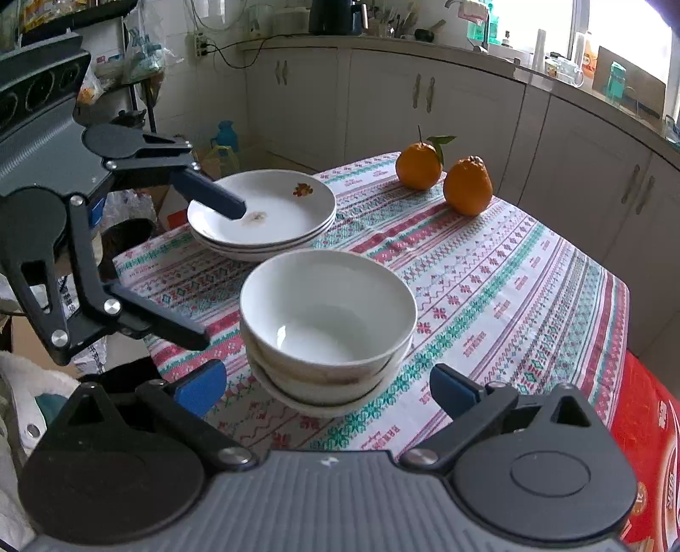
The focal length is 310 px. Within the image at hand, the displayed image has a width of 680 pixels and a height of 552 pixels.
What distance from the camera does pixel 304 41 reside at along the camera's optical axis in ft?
3.804

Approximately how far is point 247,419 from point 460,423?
0.632ft

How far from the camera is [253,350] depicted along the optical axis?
6.72 inches

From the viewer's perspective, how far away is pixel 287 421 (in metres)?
0.225

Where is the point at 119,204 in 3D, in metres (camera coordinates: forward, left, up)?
(1.019, 0.826, 0.341)

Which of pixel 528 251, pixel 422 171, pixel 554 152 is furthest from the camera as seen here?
pixel 554 152

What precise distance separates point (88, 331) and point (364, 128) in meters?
1.398

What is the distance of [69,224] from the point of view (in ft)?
0.360

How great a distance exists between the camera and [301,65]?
4.168 ft

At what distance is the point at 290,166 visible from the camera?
1736 millimetres

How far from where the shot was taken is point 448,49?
790mm

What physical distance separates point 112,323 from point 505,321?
347mm

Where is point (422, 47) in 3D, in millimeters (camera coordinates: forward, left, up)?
(845, -335, 872)

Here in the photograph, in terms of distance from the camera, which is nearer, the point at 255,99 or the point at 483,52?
the point at 483,52

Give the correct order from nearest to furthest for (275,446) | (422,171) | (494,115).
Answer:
(275,446) → (422,171) → (494,115)

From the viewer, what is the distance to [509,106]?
2.564ft

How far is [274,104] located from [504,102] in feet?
4.118

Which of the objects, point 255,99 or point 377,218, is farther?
point 255,99

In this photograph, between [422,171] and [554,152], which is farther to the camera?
[554,152]

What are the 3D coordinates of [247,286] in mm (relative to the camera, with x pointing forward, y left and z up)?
(193, 51, 3)

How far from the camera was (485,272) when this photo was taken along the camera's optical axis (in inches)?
14.34

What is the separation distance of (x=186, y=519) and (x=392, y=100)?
134.7cm

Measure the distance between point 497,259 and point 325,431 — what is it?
32.2 cm
